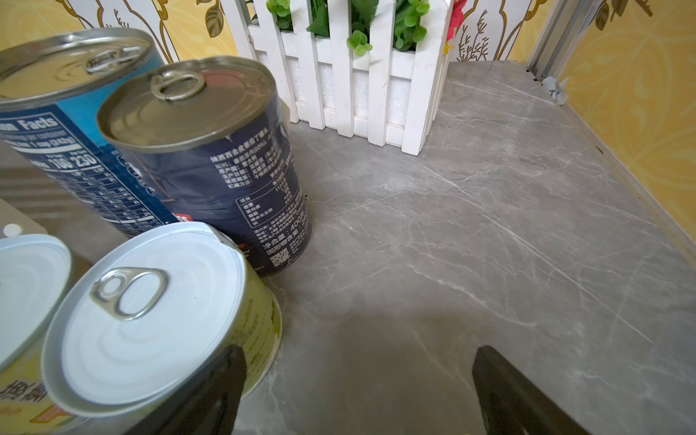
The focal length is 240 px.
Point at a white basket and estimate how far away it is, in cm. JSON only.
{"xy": [342, 91], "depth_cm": 23.9}
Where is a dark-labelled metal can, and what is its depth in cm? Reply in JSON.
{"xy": [192, 121], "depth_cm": 10.2}
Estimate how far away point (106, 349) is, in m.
0.094
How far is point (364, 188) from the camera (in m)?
0.227
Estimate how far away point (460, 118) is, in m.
0.294
